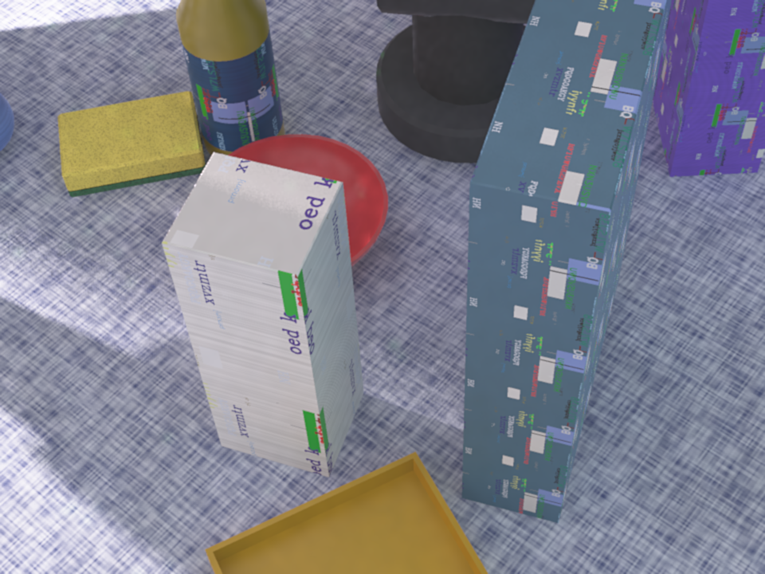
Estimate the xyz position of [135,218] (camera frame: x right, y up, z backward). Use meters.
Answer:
(-0.180, 0.050, -0.886)

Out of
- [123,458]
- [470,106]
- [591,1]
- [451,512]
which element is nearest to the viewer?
[591,1]

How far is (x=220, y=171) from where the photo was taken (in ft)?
2.07

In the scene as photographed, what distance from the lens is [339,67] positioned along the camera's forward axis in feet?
3.19

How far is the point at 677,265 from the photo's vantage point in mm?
840

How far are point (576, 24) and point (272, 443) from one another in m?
0.32

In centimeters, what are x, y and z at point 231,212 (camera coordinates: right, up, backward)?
(-7.6, 3.8, -61.4)

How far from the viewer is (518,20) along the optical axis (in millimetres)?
821

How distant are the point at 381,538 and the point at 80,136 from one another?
0.39 m

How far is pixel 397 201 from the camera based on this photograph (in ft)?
2.90

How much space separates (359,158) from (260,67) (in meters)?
0.09

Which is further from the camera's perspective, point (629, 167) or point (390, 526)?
point (390, 526)

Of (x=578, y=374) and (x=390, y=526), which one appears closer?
(x=578, y=374)

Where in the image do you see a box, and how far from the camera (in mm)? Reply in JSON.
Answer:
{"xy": [551, 241], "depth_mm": 523}

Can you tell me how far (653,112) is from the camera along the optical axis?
929mm

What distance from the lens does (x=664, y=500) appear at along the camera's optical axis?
0.73m

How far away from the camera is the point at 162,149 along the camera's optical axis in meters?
0.89

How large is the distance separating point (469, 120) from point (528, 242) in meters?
0.37
